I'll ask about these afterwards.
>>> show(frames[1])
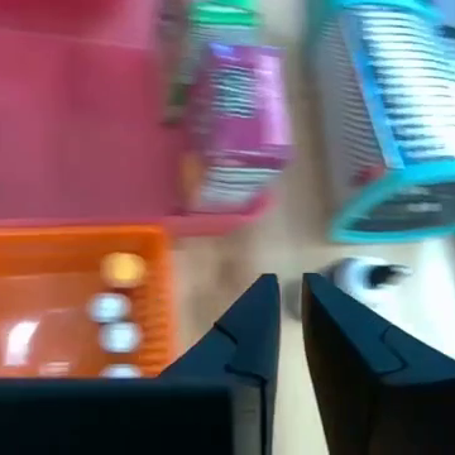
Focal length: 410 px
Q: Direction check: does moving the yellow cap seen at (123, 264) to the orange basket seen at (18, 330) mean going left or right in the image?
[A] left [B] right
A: [A] left
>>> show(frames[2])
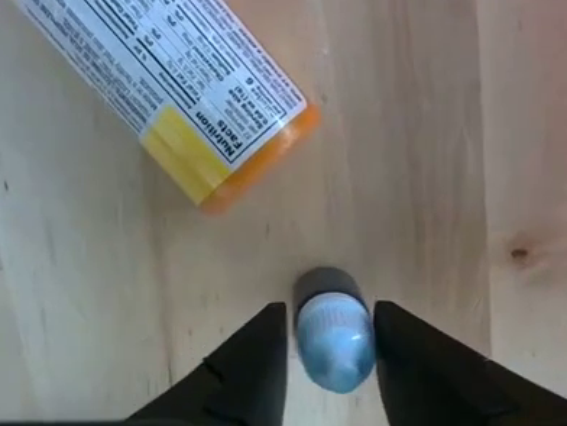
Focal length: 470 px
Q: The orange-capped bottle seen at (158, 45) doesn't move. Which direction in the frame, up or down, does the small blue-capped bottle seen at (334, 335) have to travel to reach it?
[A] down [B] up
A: [B] up
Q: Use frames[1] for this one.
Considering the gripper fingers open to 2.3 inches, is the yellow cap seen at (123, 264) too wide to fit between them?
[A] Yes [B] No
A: [B] No
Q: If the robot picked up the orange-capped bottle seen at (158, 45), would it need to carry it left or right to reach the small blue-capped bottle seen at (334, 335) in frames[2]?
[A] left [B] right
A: [B] right
